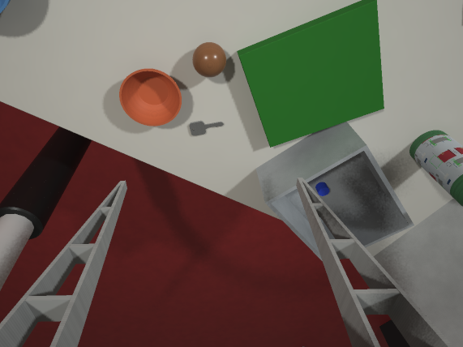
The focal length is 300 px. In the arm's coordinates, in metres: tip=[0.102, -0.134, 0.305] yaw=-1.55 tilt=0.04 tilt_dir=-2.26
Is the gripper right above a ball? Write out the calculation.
Ball: pixel (209, 59)
Going straight down, the gripper lands at: (203, 53)
Error right in the picture ≈ 0.007 m
Error up in the picture ≈ -0.006 m
Picture right, in the arm's axes = (cos(yaw), sin(yaw)) = (cos(-1.55), sin(-1.55)) = (0.021, -1.000)
Picture up, in the arm's axes = (-sin(yaw), cos(yaw)) = (1.000, 0.021)
Move = error right · picture right + error up · picture up = 0.007 · (0.021, -1.000) + (-0.006) · (1.000, 0.021) = (-0.006, -0.007) m
New position = tip + move = (0.102, -0.134) + (-0.006, -0.007) = (0.096, -0.141) m
Distance to move = √((-0.006)² + (-0.007)²) = 0.009 m
Lined up (within 0.02 m)? 0.009 < 0.02, so yes
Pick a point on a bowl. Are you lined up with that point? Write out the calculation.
Bowl: pixel (150, 97)
Going straight down, the gripper lands at: (203, 53)
Error right in the picture ≈ -0.081 m
Error up in the picture ≈ -0.074 m
Picture right, in the arm's axes = (cos(yaw), sin(yaw)) = (cos(-1.55), sin(-1.55)) = (0.021, -1.000)
Picture up, in the arm's axes = (-sin(yaw), cos(yaw)) = (1.000, 0.021)
Move = error right · picture right + error up · picture up = -0.081 · (0.021, -1.000) + (-0.074) · (1.000, 0.021) = (-0.076, 0.079) m
New position = tip + move = (0.102, -0.134) + (-0.076, 0.079) = (0.026, -0.055) m
Distance to move = √((-0.076)² + 0.079²) = 0.110 m
Lined up (within 0.02 m)? 0.110 ≥ 0.02, so no
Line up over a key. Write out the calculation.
Key: pixel (202, 127)
Going straight down, the gripper lands at: (203, 53)
Error right in the picture ≈ -0.005 m
Error up in the picture ≈ -0.128 m
Picture right, in the arm's axes = (cos(yaw), sin(yaw)) = (cos(-1.55), sin(-1.55)) = (0.021, -1.000)
Picture up, in the arm's axes = (-sin(yaw), cos(yaw)) = (1.000, 0.021)
Move = error right · picture right + error up · picture up = -0.005 · (0.021, -1.000) + (-0.128) · (1.000, 0.021) = (-0.128, 0.002) m
New position = tip + move = (0.102, -0.134) + (-0.128, 0.002) = (-0.026, -0.132) m
Distance to move = √((-0.128)² + 0.002²) = 0.128 m
Lined up before the move (within 0.02 m)? 0.128 ≥ 0.02, so no
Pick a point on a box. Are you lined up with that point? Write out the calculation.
Box: pixel (317, 73)
Going straight down, the gripper lands at: (203, 53)
Error right in the picture ≈ 0.157 m
Error up in the picture ≈ -0.034 m
Picture right, in the arm's axes = (cos(yaw), sin(yaw)) = (cos(-1.55), sin(-1.55)) = (0.021, -1.000)
Picture up, in the arm's axes = (-sin(yaw), cos(yaw)) = (1.000, 0.021)
Move = error right · picture right + error up · picture up = 0.157 · (0.021, -1.000) + (-0.034) · (1.000, 0.021) = (-0.031, -0.158) m
New position = tip + move = (0.102, -0.134) + (-0.031, -0.158) = (0.071, -0.292) m
Distance to move = √((-0.031)² + (-0.158)²) = 0.161 m
Lined up (within 0.02 m)? 0.161 ≥ 0.02, so no
